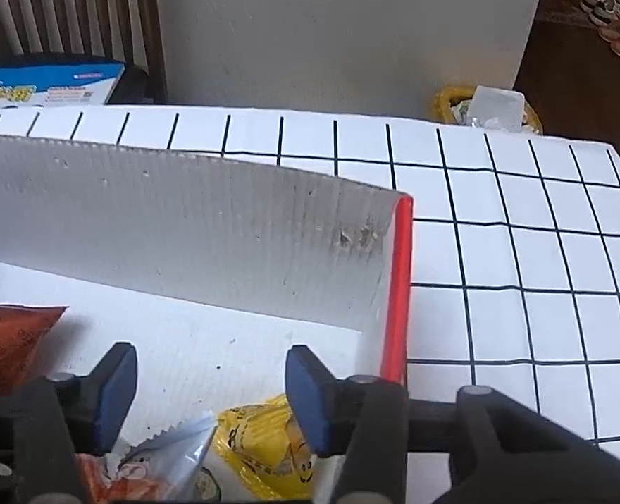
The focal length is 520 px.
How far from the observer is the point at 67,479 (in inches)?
2.31

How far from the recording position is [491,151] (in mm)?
359

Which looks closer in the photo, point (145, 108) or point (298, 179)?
point (298, 179)

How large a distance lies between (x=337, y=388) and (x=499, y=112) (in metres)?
1.073

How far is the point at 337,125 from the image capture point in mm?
362

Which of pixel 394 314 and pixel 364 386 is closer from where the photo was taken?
pixel 364 386

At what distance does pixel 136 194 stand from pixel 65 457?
0.162m

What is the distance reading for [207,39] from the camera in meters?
1.007

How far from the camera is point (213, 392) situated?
246 mm

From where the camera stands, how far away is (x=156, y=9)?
2.656 feet

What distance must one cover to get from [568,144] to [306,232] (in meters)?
0.270

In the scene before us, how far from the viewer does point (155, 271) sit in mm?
254

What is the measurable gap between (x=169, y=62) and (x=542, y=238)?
3.083ft

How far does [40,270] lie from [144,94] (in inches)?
28.12

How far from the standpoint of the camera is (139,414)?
23.5cm

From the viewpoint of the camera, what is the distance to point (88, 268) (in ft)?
0.860

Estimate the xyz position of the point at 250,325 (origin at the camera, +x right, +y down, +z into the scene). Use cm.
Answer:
(-3.0, 3.8, 26.8)

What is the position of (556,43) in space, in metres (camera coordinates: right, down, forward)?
(1.080, -0.847, 1.917)

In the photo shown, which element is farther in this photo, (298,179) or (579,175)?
(579,175)

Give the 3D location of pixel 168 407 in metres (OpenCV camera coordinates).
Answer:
(-0.066, 0.076, 0.239)

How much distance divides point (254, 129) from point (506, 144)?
0.612 ft

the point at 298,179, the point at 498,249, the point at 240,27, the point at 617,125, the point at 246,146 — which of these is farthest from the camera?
the point at 617,125

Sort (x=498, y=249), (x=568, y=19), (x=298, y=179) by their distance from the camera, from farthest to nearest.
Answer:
1. (x=568, y=19)
2. (x=498, y=249)
3. (x=298, y=179)
